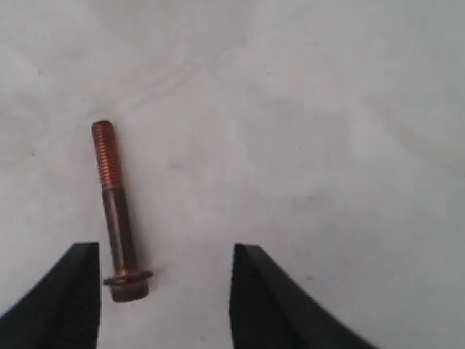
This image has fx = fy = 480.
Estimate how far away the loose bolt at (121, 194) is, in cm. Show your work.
Real size ≈ 6.7 cm
Opposite edges: (116, 133), (130, 301)
Size in pixels = √((130 - 116)² + (301 - 133)²) = 169 px
Depth = focal length × real size / size in pixels = 480 × 6.7 / 169 = 19.0 cm
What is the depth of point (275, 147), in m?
0.20
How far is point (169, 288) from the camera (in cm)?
19.6
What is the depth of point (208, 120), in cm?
20.1
